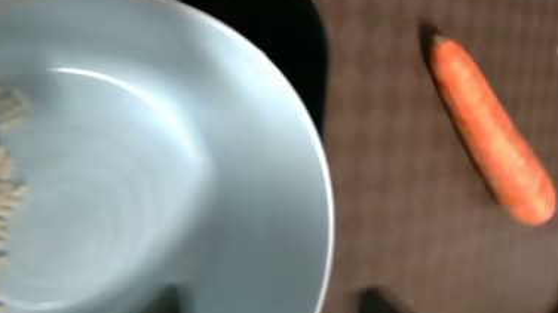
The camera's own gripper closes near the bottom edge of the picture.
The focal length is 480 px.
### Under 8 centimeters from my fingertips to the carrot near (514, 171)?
No.

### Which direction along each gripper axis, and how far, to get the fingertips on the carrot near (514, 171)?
Right 11.9 centimeters, down 4.6 centimeters and forward 13.7 centimeters.

